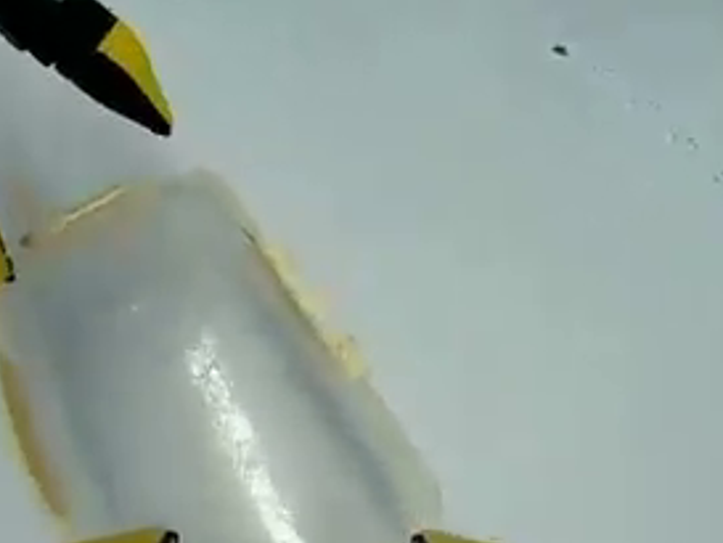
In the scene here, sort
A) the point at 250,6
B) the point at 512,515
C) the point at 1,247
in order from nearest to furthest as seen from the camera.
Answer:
the point at 1,247 → the point at 512,515 → the point at 250,6

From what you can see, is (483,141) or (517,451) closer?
(517,451)

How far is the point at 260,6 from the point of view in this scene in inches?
16.77

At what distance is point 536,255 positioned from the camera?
0.970 feet

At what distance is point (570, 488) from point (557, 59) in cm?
32.1

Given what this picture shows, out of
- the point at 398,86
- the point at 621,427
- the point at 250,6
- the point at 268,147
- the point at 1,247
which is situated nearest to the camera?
the point at 1,247

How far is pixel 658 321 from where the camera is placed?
27.6 cm

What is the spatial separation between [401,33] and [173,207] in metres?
0.23

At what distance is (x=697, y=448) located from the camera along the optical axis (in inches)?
9.32

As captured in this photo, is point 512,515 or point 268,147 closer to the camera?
point 512,515

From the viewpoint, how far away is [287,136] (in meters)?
0.34

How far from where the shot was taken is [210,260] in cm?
28.4

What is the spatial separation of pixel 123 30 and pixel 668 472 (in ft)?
1.02

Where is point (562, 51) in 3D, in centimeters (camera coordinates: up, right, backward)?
(17.5, 16.8, -41.0)

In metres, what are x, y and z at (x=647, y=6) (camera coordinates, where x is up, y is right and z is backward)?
(0.267, 0.306, -0.477)

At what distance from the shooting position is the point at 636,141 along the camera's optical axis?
0.35 metres

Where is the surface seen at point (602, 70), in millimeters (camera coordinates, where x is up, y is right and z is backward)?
(158, 198, -400)

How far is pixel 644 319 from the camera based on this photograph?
0.28 metres

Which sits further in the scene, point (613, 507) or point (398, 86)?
point (398, 86)

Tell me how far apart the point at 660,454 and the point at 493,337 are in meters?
0.11

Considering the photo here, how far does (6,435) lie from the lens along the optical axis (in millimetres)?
222

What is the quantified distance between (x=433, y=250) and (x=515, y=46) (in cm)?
21.8

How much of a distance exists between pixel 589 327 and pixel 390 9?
30.4cm
